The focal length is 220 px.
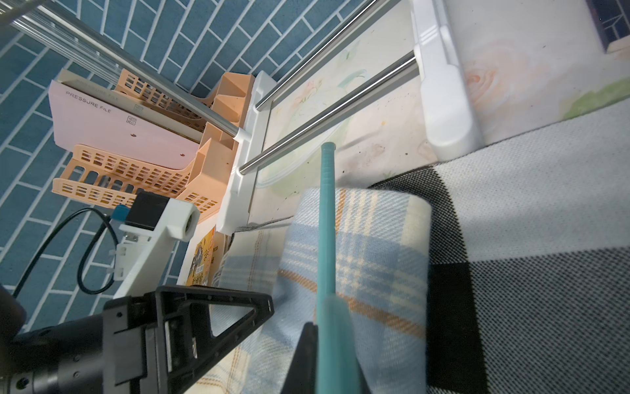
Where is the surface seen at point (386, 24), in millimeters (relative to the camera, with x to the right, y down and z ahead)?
(105, -257, 338)

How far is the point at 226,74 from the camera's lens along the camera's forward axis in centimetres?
57.7

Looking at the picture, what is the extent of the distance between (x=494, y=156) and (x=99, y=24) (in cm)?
81.8

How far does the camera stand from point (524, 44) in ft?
0.618

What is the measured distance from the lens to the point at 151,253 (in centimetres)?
17.3

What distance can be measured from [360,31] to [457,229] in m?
0.359

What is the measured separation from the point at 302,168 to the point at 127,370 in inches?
11.04

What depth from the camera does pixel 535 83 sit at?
0.173m

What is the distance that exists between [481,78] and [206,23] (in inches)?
22.29

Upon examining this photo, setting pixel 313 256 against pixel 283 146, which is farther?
pixel 283 146

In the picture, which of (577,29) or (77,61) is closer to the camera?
(577,29)

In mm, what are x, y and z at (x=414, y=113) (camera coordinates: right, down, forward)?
(106, -93, 242)

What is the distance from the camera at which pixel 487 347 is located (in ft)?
0.452

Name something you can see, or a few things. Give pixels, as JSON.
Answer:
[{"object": "thin teal plastic hanger", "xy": [325, 222]}]

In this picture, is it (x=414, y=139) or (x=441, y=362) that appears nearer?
(x=441, y=362)

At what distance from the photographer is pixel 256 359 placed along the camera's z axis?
194 millimetres

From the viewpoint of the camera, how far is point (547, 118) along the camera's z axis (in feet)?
0.524

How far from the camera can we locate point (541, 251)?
0.135m
